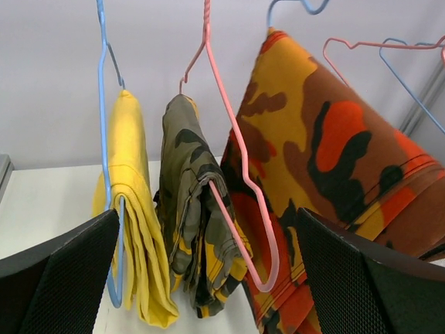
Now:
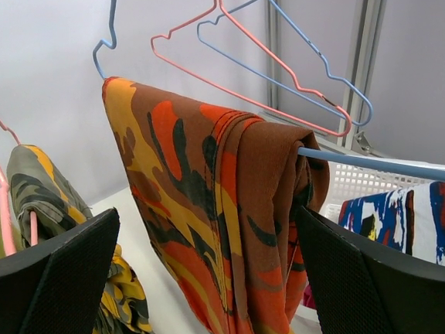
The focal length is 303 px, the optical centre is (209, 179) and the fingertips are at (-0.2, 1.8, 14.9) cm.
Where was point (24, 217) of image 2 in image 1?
[204, 182]
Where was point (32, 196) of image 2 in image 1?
[212, 166]
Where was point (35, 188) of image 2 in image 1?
[210, 156]
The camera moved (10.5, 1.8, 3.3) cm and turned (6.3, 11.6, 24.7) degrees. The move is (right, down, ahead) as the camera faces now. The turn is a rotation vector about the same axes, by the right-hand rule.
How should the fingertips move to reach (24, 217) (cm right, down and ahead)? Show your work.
In image 1: (204, 182)
Lens distortion: small
Corrected for the turn = (204, 182) rotated by (-6.3, -11.6, -24.7) degrees = (152, 230)
Disparity in x = 152 - 24 = 128 px
Pixels from centre = 152 - 209 = -57 px
Depth = (focal length * move right - pixels from centre * move ahead) / disparity = (303 * 10.5 - (-57) * 3.3) / 128 = (3181.5 - (-188.1)) / 128 = 3369.6 / 128 = 26.3 cm
Right of the camera: about -16.3 cm
Down from the camera: about 3.3 cm
From the fingertips = (right, down, depth) - fingertips = (-16.3, 3.3, 26.3) - (-0.2, 1.8, 14.9) = (-16.1, 1.5, 11.4) cm
Between the fingers? no
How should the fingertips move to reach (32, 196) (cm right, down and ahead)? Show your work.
In image 1: (212, 166)
Lens distortion: small
Corrected for the turn = (212, 166) rotated by (-6.3, -11.6, -24.7) degrees = (153, 212)
Disparity in x = 153 - 32 = 121 px
Pixels from centre = 153 - 209 = -56 px
Depth = (focal length * move right - pixels from centre * move ahead) / disparity = (303 * 10.5 - (-56) * 3.3) / 121 = (3181.5 - (-184.8)) / 121 = 3366.3 / 121 = 27.8 cm
Right of the camera: about -16.4 cm
Down from the camera: about 1.6 cm
From the fingertips = (right, down, depth) - fingertips = (-16.4, 1.6, 27.8) - (-0.2, 1.8, 14.9) = (-16.2, -0.2, 12.9) cm
Between the fingers? no
